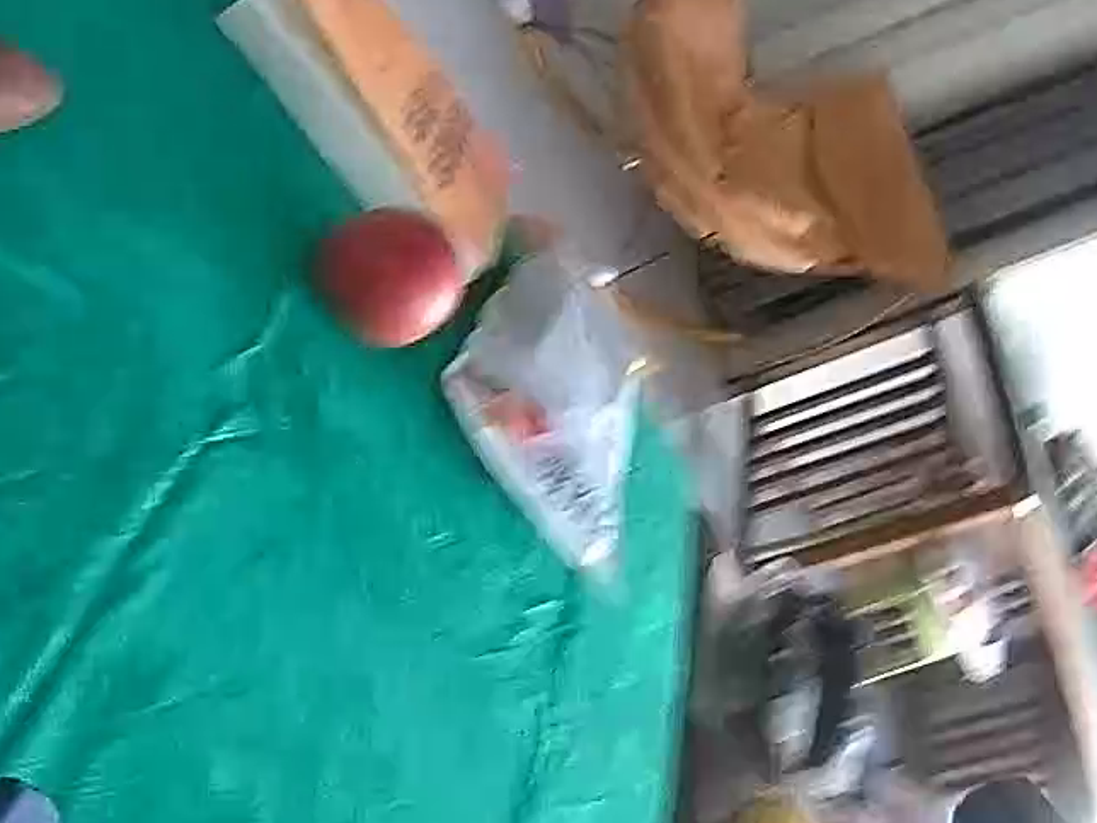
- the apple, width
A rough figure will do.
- Approx. 7 centimeters
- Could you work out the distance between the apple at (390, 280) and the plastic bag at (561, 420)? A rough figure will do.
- Approx. 15 centimeters
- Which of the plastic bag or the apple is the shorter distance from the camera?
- The apple
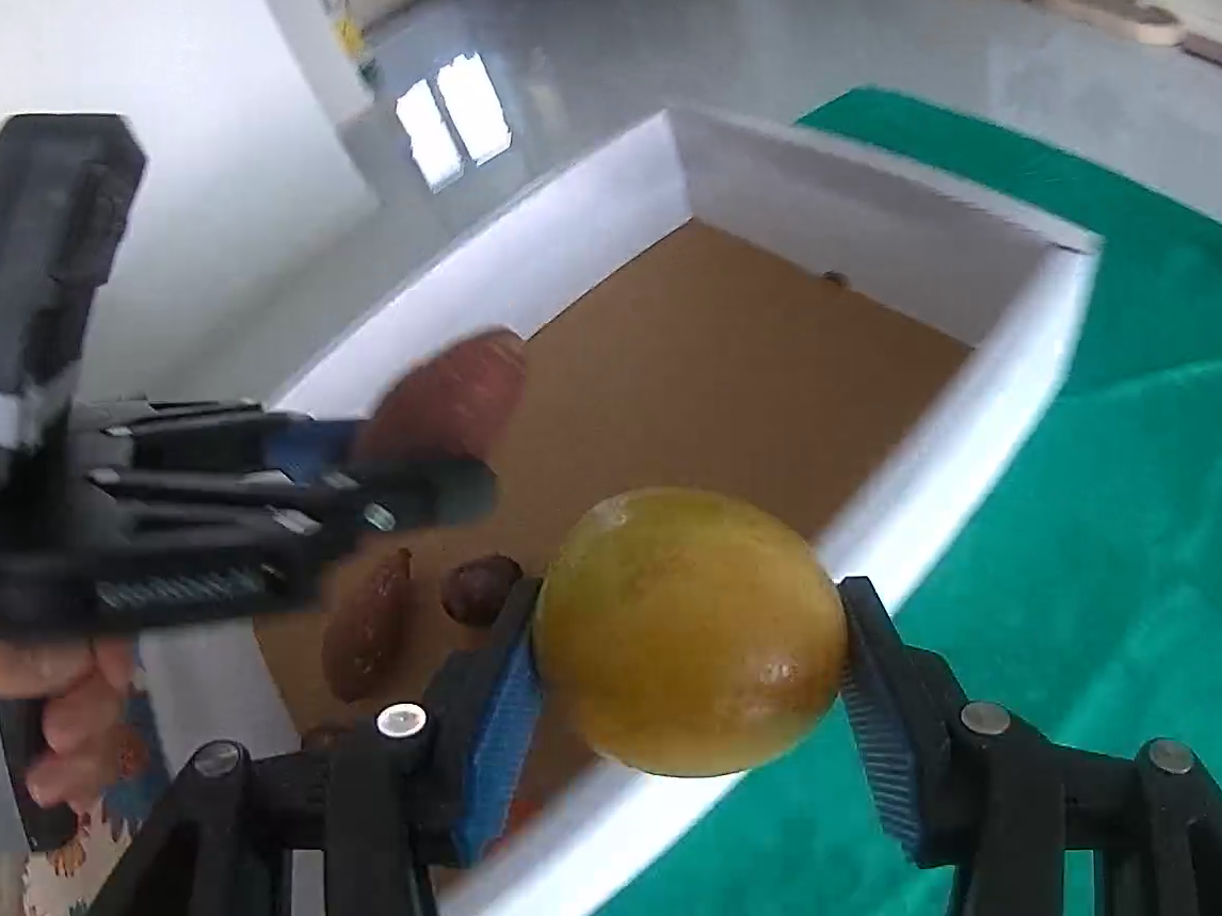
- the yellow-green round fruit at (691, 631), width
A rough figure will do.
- Approx. 5 centimeters
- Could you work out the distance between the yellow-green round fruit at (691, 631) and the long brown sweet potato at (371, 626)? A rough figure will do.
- Approx. 27 centimeters
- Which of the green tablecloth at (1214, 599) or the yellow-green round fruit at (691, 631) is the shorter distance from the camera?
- The yellow-green round fruit
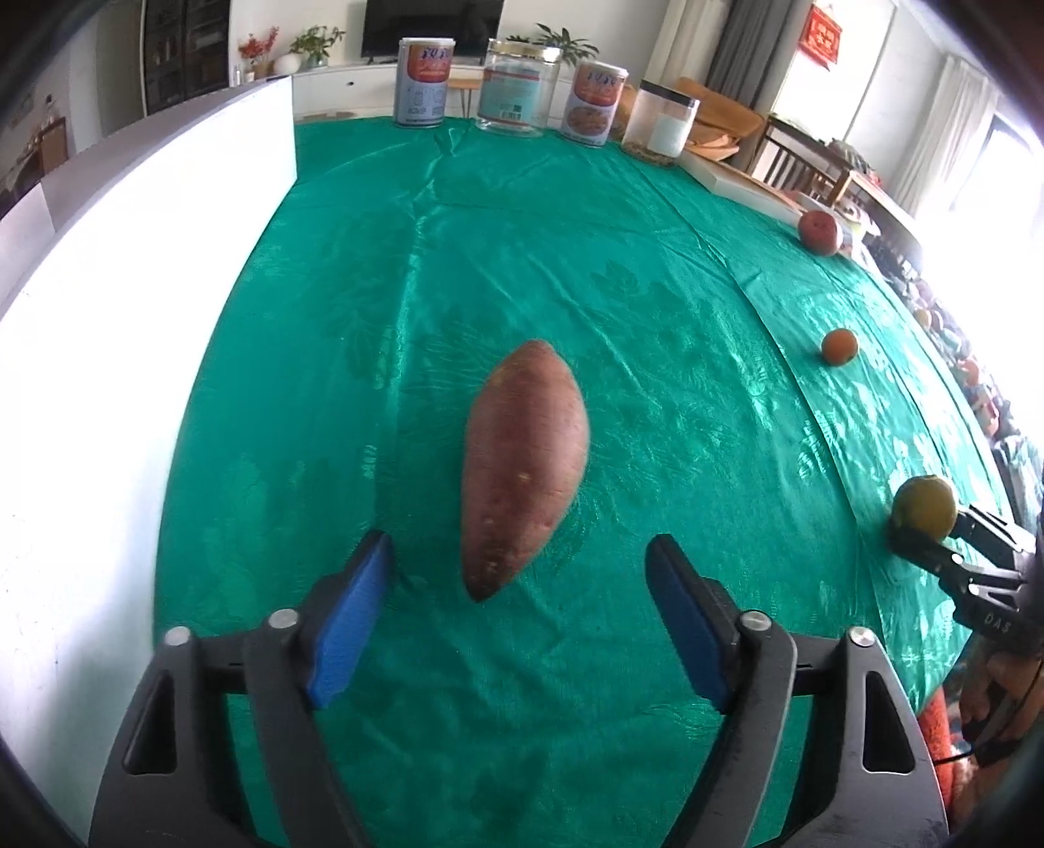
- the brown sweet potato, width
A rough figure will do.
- Approx. 4 centimeters
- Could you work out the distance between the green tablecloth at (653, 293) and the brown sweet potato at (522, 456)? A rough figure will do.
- Approx. 17 centimeters
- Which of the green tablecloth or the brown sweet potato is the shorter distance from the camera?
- The brown sweet potato
